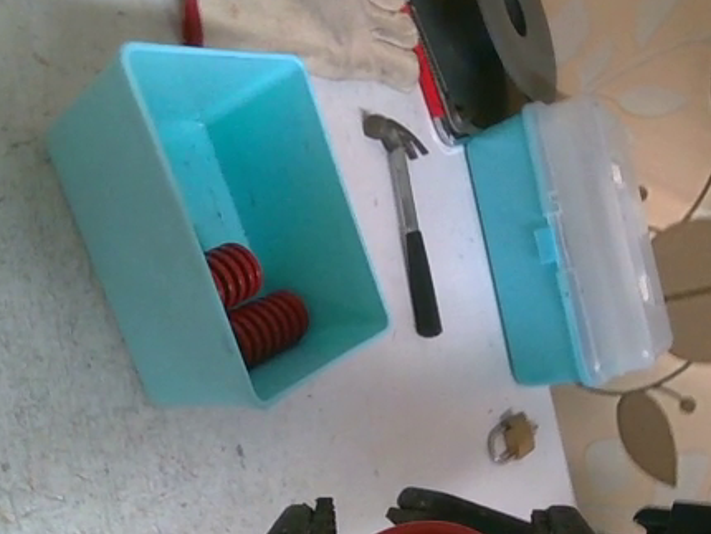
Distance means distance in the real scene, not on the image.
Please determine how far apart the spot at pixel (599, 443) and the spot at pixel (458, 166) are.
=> I'd say 37.4 cm.
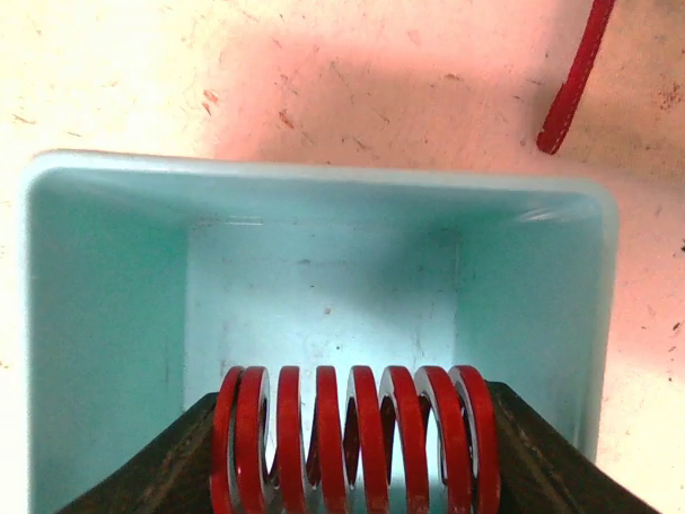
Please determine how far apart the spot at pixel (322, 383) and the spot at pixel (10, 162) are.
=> I'd say 13.0 cm.
